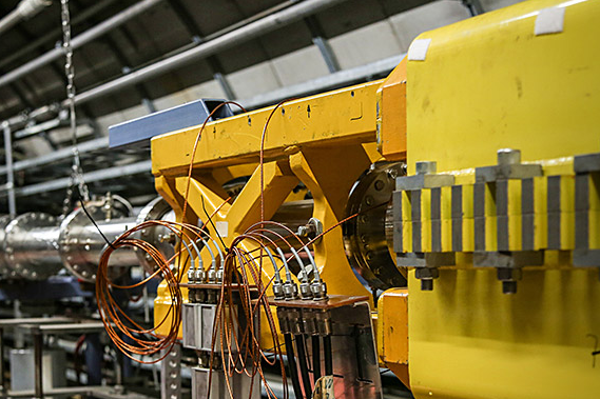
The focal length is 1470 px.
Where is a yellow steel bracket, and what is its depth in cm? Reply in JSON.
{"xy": [283, 175], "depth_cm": 237.1}
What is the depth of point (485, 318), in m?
1.87
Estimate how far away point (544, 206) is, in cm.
176.0
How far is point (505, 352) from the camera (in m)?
1.85
